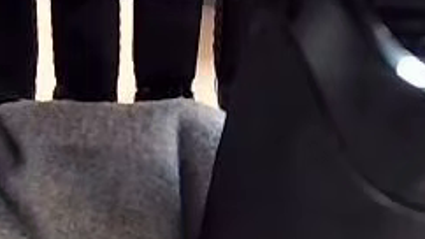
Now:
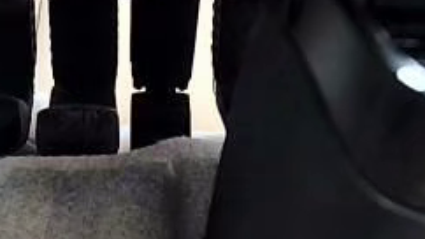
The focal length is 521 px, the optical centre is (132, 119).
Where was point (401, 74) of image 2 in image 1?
on the gripper
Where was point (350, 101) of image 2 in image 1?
on the gripper
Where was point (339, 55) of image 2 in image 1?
on the gripper
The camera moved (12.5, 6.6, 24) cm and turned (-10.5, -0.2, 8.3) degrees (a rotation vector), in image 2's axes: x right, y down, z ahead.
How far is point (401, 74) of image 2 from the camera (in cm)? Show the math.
Match in image 1: it moves with the camera, so can't triangulate
Depth ≈ 4.5 cm
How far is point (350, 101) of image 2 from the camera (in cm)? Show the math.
Match in image 1: it moves with the camera, so can't triangulate
Depth ≈ 4.8 cm
